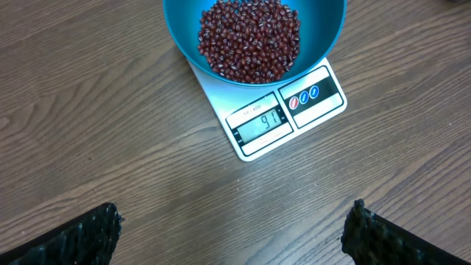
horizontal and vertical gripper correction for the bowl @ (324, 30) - right by 9.1 centimeters; up by 5.9 centimeters
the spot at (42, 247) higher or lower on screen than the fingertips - lower
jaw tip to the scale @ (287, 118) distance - 21.3 centimeters
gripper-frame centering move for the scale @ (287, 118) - right by 6.2 centimeters; down by 4.1 centimeters
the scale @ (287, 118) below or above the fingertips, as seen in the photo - above
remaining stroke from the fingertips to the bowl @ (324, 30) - 19.8 centimeters
